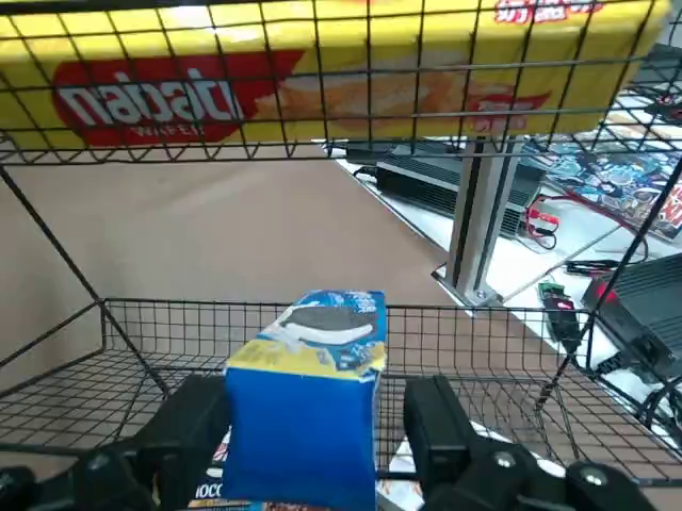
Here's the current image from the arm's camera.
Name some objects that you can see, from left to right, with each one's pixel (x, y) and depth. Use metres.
yellow wafer package: [296, 69]; 0.110 m
black wire basket: [501, 365]; 0.465 m
red connector: [534, 213]; 0.591 m
black power supply: [642, 315]; 0.444 m

